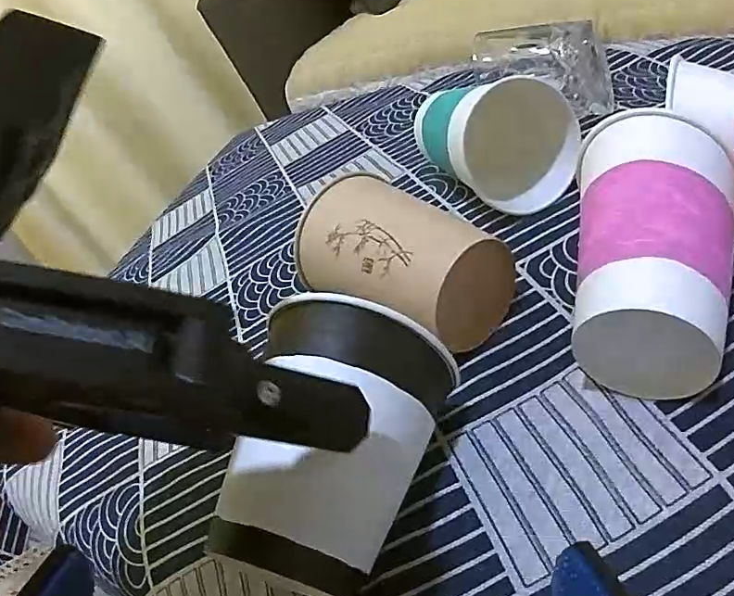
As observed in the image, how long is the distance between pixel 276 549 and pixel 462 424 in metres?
0.10

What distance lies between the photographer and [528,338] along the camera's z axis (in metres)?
0.24

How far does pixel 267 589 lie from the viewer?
19.6 centimetres

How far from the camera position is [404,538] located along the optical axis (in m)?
0.19

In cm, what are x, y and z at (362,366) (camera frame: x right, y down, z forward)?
(-0.1, 2.1, 17.7)

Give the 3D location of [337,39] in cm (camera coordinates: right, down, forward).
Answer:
(-4.3, -46.8, 94.9)

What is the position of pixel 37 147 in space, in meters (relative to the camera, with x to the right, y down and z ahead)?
(-0.089, -0.045, 0.135)

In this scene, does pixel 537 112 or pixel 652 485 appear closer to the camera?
pixel 652 485

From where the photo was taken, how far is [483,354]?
0.24 metres

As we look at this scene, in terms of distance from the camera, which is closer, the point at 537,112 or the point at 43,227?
the point at 537,112

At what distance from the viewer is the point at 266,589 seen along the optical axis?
0.20 metres

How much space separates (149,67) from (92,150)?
23.4 cm

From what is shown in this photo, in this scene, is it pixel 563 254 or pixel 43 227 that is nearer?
pixel 563 254

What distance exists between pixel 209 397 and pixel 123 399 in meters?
0.02

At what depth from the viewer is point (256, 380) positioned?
0.401 feet

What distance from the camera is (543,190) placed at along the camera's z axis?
305 millimetres

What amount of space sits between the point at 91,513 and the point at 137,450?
0.05 m

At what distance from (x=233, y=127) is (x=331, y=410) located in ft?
3.99

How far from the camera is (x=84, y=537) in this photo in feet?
0.87

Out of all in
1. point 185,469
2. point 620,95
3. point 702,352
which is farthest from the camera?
point 620,95

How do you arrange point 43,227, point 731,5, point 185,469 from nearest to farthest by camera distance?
point 185,469, point 731,5, point 43,227

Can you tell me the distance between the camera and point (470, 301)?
0.23 m

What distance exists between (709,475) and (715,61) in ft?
1.15
